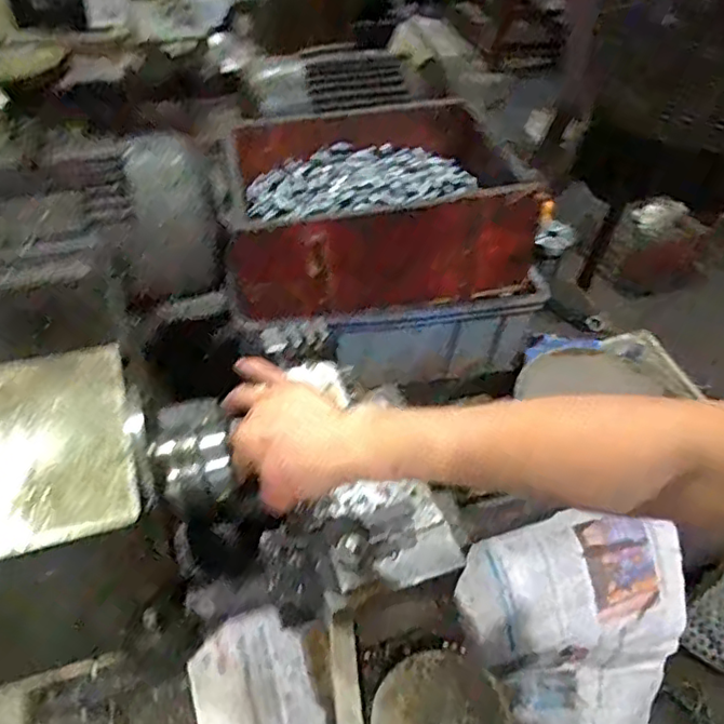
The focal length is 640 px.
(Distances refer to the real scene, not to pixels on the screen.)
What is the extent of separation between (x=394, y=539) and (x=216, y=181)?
453 millimetres

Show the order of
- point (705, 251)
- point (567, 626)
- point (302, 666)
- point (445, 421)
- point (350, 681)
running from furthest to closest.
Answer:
point (705, 251) > point (567, 626) > point (302, 666) > point (350, 681) > point (445, 421)

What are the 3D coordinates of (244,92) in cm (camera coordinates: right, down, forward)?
(-18.5, -42.6, 101.2)

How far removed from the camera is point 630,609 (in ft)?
2.351

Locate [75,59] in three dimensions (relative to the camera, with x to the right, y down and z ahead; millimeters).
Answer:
(-531, -559, 1184)

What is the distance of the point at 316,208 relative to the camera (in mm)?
795

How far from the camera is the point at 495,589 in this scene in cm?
67.7

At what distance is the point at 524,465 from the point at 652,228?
2.218 metres

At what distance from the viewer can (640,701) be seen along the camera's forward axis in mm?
798

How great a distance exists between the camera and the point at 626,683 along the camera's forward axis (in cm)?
79.2

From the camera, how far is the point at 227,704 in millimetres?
607

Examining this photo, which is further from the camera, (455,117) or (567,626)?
(455,117)

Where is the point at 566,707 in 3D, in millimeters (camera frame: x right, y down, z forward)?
(251, 423, 784)

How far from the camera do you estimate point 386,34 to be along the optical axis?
1293mm

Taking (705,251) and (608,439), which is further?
(705,251)

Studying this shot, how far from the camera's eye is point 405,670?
1.549 ft

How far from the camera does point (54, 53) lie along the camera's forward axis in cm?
119.6

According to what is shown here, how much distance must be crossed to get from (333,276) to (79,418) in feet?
1.175

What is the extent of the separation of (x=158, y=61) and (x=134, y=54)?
0.139 feet

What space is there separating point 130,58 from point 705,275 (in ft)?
7.035

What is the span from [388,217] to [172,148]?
0.259 metres

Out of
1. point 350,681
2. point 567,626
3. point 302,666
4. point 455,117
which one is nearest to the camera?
point 350,681

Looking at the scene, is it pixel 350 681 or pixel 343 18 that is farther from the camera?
pixel 343 18
